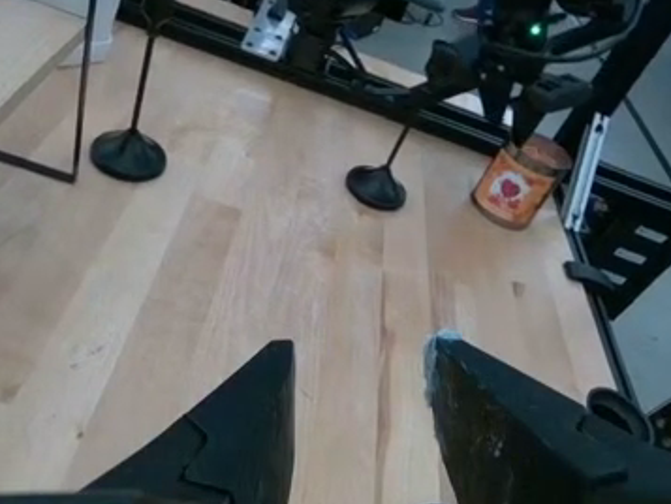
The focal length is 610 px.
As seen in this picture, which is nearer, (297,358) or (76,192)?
(297,358)

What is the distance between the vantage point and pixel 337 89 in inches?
31.05

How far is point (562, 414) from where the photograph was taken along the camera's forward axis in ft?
0.248

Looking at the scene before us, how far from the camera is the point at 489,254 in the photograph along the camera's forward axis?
2.160ft

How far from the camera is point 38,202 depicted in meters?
0.479

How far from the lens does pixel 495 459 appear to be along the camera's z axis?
0.264 feet

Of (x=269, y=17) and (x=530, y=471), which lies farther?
(x=269, y=17)

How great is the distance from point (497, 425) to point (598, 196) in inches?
33.84

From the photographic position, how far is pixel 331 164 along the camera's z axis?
0.675 meters

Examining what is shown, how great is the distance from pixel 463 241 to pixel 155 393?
0.381 meters

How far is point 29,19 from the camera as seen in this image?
390mm

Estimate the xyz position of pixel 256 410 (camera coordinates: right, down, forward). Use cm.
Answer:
(-1.0, 2.0, 7.6)

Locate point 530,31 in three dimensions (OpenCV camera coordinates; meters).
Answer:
(0.192, -0.218, 0.609)

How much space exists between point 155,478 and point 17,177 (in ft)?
1.646

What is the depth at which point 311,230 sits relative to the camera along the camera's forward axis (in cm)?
57.9

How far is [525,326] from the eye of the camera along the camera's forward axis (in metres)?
0.589

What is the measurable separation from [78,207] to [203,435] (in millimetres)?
467

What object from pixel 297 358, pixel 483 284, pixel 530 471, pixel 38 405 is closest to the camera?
pixel 530 471

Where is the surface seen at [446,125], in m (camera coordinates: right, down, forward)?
(0.145, -0.167, 0.813)

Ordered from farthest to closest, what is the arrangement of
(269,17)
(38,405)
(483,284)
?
(269,17), (483,284), (38,405)

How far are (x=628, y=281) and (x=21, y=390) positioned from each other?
2.805 feet

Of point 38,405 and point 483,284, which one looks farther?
point 483,284

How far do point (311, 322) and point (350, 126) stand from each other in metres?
0.338
